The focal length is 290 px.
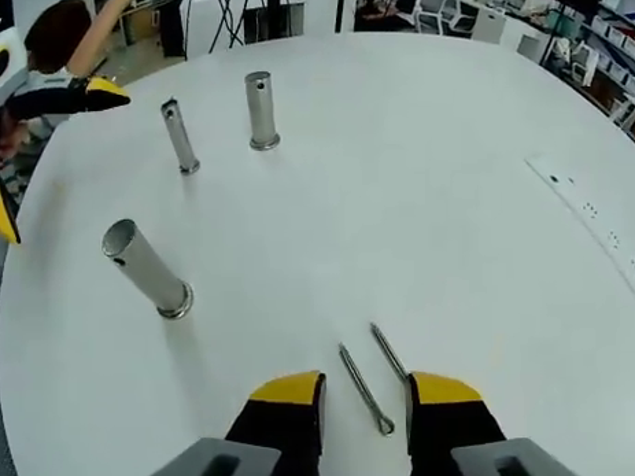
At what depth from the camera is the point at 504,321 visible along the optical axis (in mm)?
152

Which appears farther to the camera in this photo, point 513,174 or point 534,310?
point 513,174

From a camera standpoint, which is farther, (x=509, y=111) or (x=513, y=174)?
(x=509, y=111)

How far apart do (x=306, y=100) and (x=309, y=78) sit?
0.066 metres

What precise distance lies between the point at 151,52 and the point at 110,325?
4.036 meters

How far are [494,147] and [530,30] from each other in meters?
3.486

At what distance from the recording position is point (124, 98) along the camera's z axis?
194mm

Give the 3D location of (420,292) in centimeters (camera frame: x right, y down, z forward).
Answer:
(6.2, 3.3, 16.6)

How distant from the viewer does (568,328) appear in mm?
143

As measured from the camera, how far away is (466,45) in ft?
1.753

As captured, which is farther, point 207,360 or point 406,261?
point 406,261

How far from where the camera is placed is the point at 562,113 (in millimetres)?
369

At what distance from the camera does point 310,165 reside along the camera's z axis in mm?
232

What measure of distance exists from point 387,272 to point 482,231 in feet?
0.288

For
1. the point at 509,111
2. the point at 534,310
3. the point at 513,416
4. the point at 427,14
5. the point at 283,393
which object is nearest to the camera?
the point at 283,393

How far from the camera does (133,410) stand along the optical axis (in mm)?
121

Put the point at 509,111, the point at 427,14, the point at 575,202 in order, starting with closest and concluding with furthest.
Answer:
1. the point at 575,202
2. the point at 509,111
3. the point at 427,14

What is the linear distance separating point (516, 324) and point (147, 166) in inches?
13.05

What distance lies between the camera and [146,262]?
120mm

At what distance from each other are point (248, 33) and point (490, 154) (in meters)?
2.088

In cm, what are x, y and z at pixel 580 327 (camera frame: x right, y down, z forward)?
(19.7, 6.7, 14.2)

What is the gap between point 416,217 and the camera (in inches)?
7.90

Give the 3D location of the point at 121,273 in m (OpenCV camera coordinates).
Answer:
(-0.143, 0.024, 0.173)
